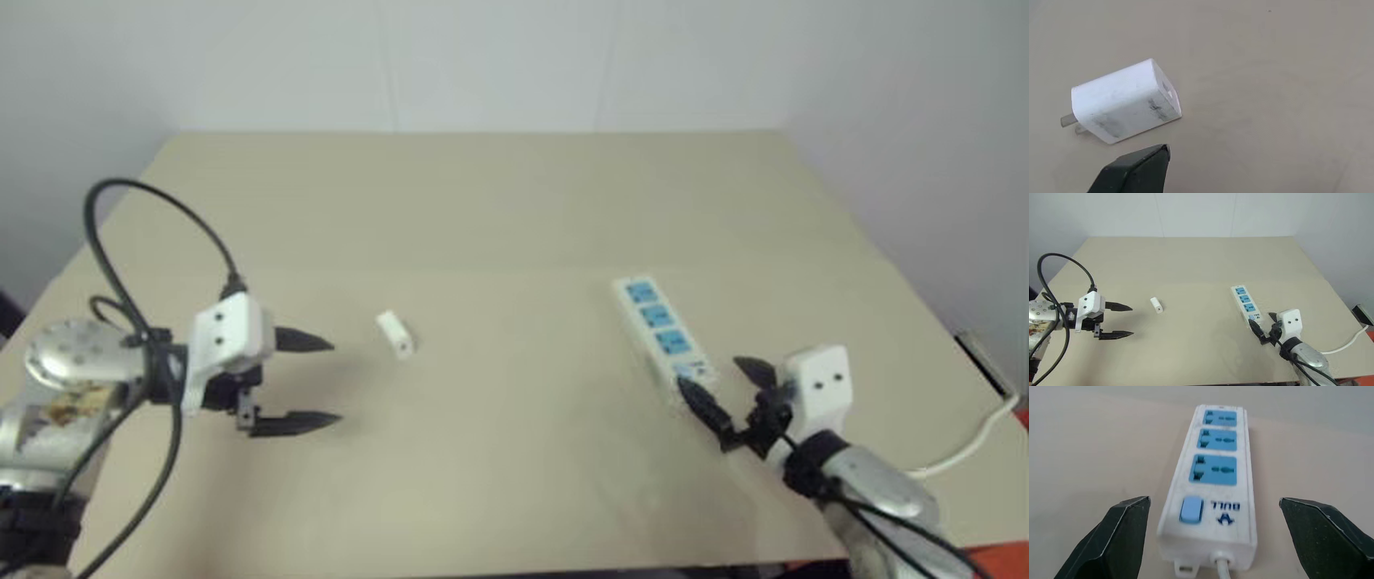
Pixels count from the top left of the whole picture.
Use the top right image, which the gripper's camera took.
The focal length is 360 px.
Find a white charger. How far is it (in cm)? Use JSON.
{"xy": [1126, 102], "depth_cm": 14.2}
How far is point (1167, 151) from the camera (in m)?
0.105
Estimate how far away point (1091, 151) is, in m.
0.168
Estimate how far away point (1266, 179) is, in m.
0.145
